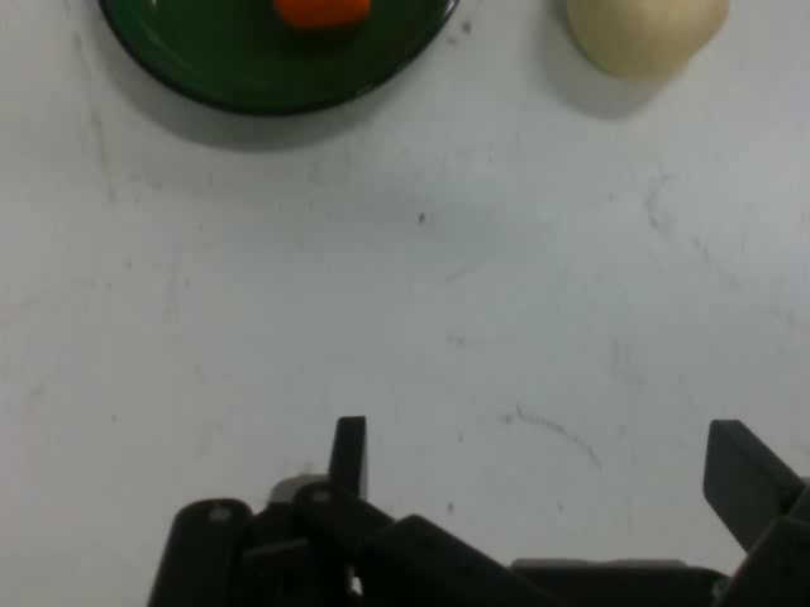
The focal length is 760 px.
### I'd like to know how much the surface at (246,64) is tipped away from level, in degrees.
9°

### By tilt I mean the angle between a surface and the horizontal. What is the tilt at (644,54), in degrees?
72°

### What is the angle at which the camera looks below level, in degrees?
79°

